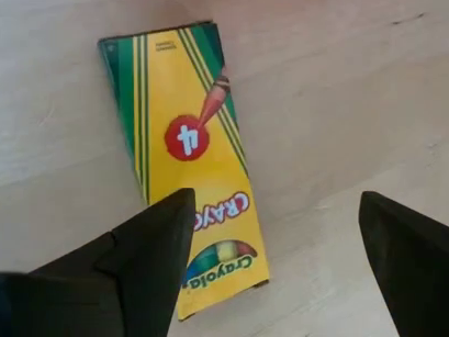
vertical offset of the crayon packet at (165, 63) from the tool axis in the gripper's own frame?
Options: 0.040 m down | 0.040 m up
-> 0.040 m up
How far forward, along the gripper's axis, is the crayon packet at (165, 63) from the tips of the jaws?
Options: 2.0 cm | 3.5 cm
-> 2.0 cm
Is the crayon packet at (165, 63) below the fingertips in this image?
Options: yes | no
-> no
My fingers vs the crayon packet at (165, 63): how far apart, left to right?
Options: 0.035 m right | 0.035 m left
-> 0.035 m left
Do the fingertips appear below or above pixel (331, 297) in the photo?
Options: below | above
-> above
